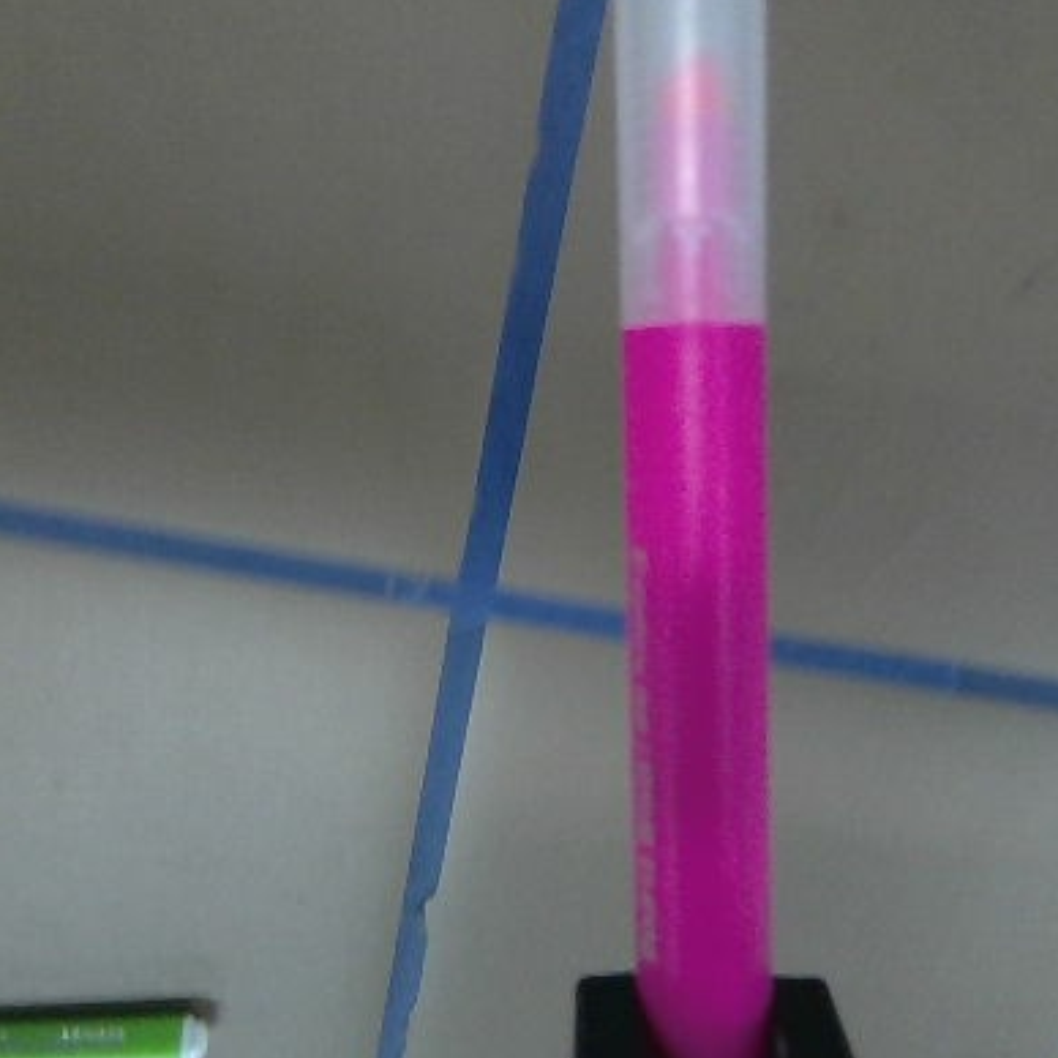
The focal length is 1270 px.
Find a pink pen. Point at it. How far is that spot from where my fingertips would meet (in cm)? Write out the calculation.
Where the fingertips would meet: at (701, 1056), depth ≈ 16.0 cm
Pink pen: at (691, 6), depth ≈ 12.6 cm
Forward = object depth - fingertip depth = 12.6 - 16.0 = -3.4 cm
Right of the fingertips ≈ -0.4 cm
Down from the fingertips ≈ -11.6 cm
Total distance = √(forward² + right² + down²) = √((-3.4)² + (-0.4)² + (-11.6)²) = 12.1 cm
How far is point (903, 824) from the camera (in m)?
0.38
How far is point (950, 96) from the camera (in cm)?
27.5
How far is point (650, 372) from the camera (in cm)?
12.8
